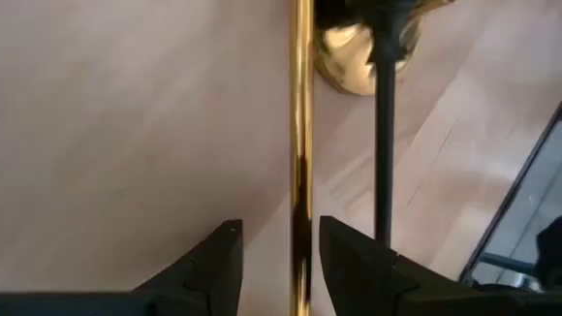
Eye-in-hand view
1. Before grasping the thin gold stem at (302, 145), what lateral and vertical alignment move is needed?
Right: 0.2 in, up: 1.2 in
